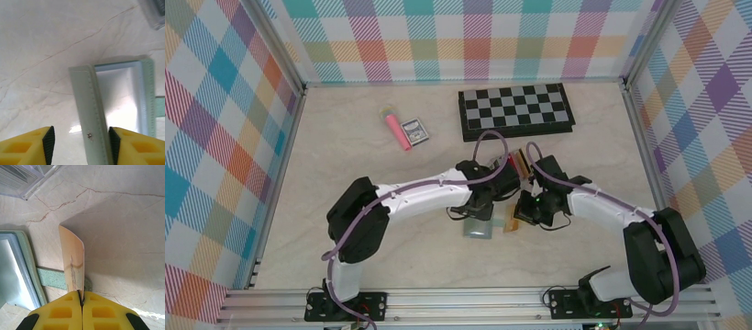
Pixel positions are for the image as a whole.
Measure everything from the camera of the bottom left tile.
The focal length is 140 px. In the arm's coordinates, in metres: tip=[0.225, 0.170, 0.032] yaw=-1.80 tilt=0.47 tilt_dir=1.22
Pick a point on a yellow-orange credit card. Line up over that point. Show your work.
Yellow-orange credit card: pixel (73, 263)
Going straight down, the gripper lands at: (95, 278)
Offset right in the image ≈ -0.016 m
Offset up in the image ≈ 0.016 m
Image right, in the arm's axes = (cos(yaw), sin(yaw)) = (cos(-1.80), sin(-1.80)) = (-0.227, -0.974)
Image up, in the arm's axes = (-sin(yaw), cos(yaw)) = (0.974, -0.227)
Move = offset right · image right + offset up · image up = -0.016 · (-0.227, -0.974) + 0.016 · (0.974, -0.227) = (0.019, 0.012) m
Goal = tip + move = (0.225, 0.170) + (0.019, 0.012) = (0.244, 0.182) m
Distance to move = √(0.019² + 0.012²) = 0.022 m
Lined up before the move (within 0.02 m)? 0.022 ≥ 0.02, so no
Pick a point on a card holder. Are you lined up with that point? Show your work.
Card holder: pixel (6, 264)
Going straight down, the gripper lands at: (95, 278)
Offset right in the image ≈ -0.098 m
Offset up in the image ≈ -0.004 m
Image right, in the arm's axes = (cos(yaw), sin(yaw)) = (cos(-1.80), sin(-1.80)) = (-0.227, -0.974)
Image up, in the arm's axes = (-sin(yaw), cos(yaw)) = (0.974, -0.227)
Move = offset right · image right + offset up · image up = -0.098 · (-0.227, -0.974) + (-0.004) · (0.974, -0.227) = (0.018, 0.096) m
Goal = tip + move = (0.225, 0.170) + (0.018, 0.096) = (0.243, 0.266) m
Distance to move = √(0.018² + 0.096²) = 0.098 m
Lined up (within 0.02 m)? 0.098 ≥ 0.02, so no
